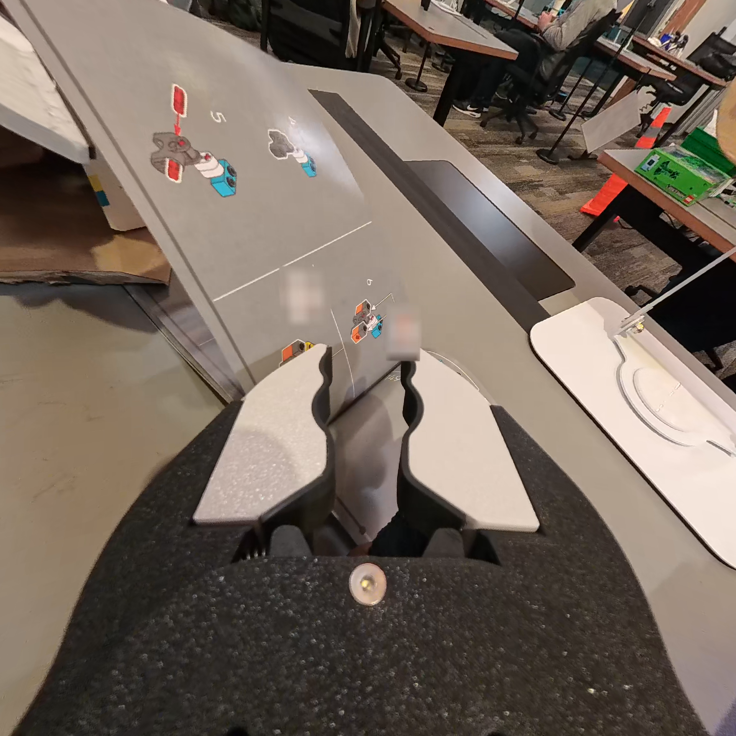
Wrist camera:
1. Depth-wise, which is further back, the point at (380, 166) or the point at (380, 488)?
The farther one is the point at (380, 166).
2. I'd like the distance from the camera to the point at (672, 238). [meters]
Somewhere near 1.171 m.
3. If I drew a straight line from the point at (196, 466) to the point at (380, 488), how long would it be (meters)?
That's roughly 0.128 m.
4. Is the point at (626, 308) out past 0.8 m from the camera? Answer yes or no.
no
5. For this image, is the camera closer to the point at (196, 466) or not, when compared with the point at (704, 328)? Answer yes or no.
yes
